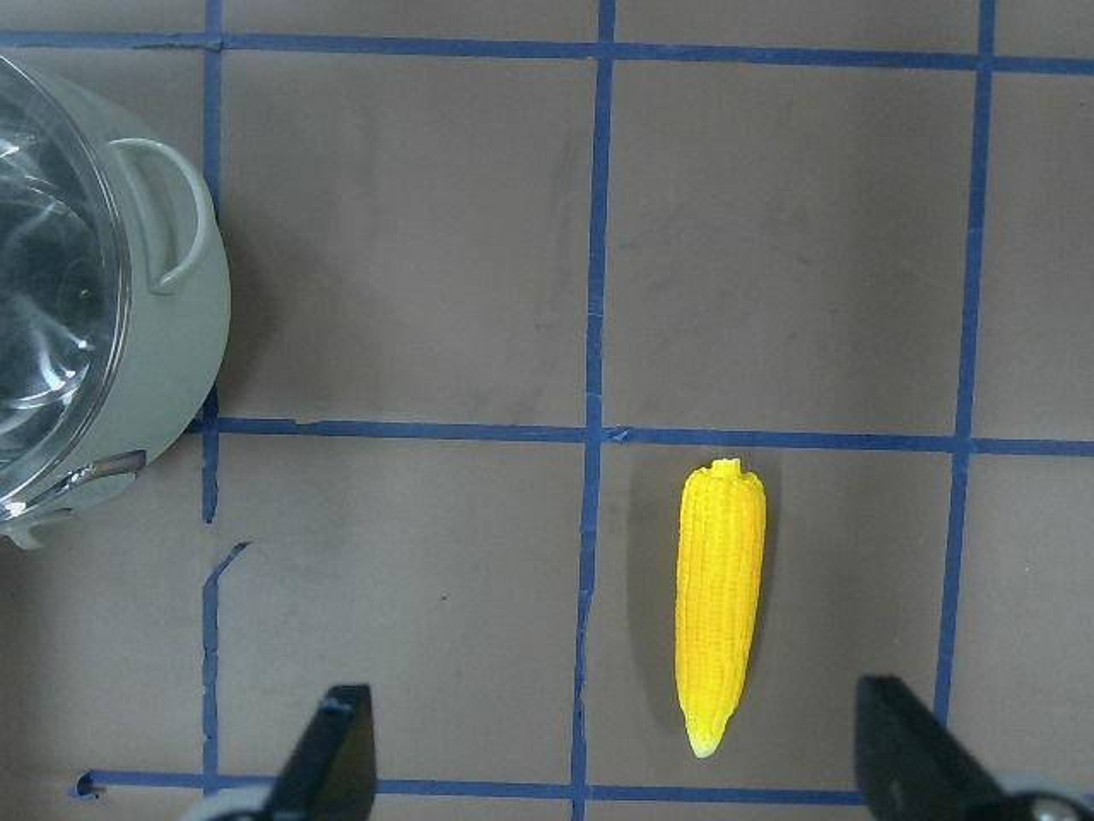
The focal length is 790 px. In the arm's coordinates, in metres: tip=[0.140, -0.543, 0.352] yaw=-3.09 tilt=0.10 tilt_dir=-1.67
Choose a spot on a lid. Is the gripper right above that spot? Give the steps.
Lid: pixel (62, 248)
Where the gripper would land: (567, 498)
Offset right in the picture ~ -0.285 m
Offset up in the picture ~ 0.155 m
Picture right, in the arm's axes = (cos(yaw), sin(yaw)) = (cos(-3.09), sin(-3.09)) = (-0.999, -0.052)
Picture up, in the arm's axes = (-sin(yaw), cos(yaw)) = (0.052, -0.999)
Move = offset right * picture right + offset up * picture up = -0.285 * (-0.999, -0.052) + 0.155 * (0.052, -0.999) = (0.293, -0.140) m
Goal = tip + move = (0.140, -0.543) + (0.293, -0.140) = (0.433, -0.683) m
Length of the move = sqrt(0.293**2 + (-0.140)**2) = 0.325 m
Lined up (within 0.02 m)? 0.325 >= 0.02, so no
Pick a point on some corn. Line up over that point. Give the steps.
Corn: pixel (723, 505)
Where the gripper would land: (567, 498)
Offset right in the picture ~ 0.090 m
Offset up in the picture ~ -0.001 m
Picture right, in the arm's axes = (cos(yaw), sin(yaw)) = (cos(-3.09), sin(-3.09)) = (-0.999, -0.052)
Picture up, in the arm's axes = (-sin(yaw), cos(yaw)) = (0.052, -0.999)
Move = offset right * picture right + offset up * picture up = 0.090 * (-0.999, -0.052) + (-0.001) * (0.052, -0.999) = (-0.090, -0.004) m
Goal = tip + move = (0.140, -0.543) + (-0.090, -0.004) = (0.050, -0.547) m
Length of the move = sqrt((-0.090)**2 + (-0.004)**2) = 0.090 m
Lined up before the move (within 0.02 m)? 0.090 >= 0.02, so no
